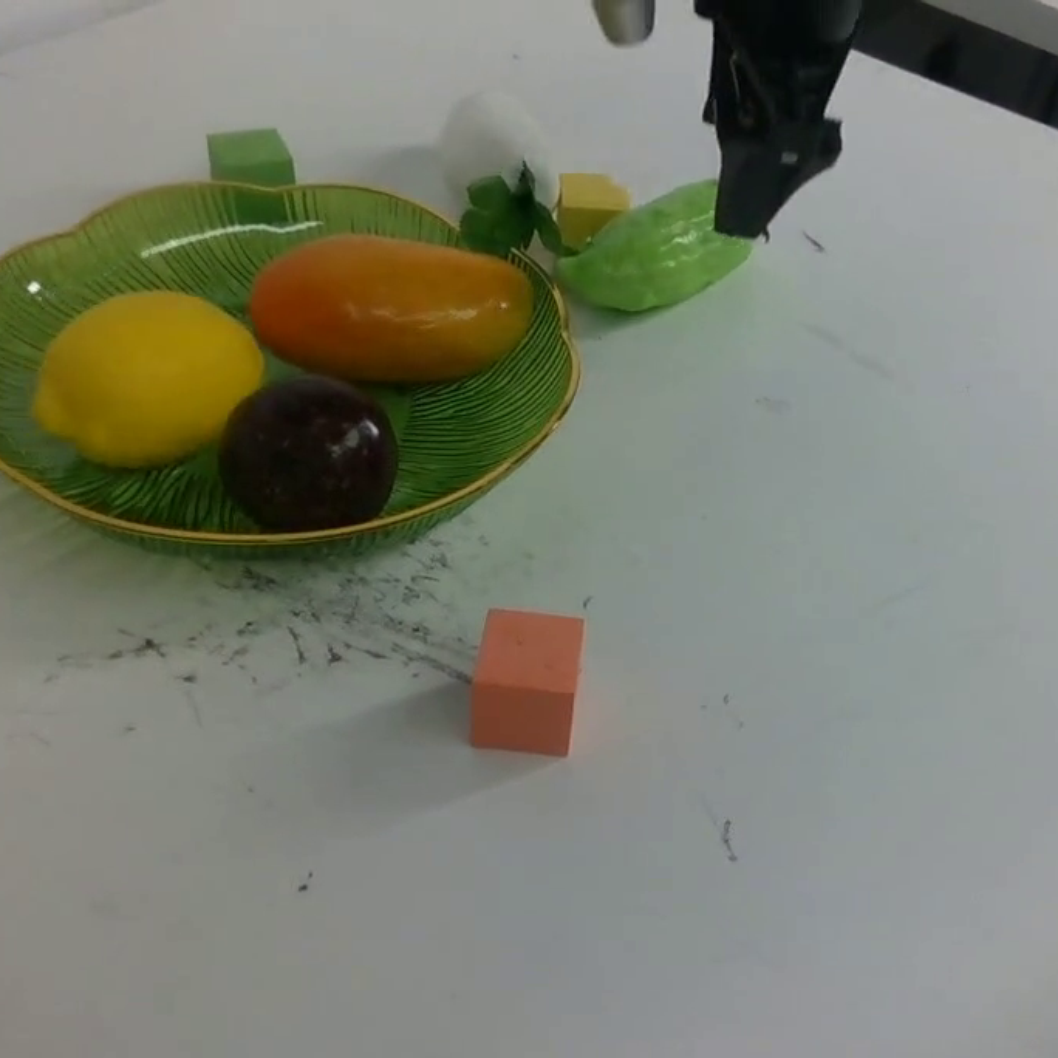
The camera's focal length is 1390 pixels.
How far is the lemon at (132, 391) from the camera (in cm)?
51.8
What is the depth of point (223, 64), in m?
0.80
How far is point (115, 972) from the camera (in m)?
0.41
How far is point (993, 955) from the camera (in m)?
0.44
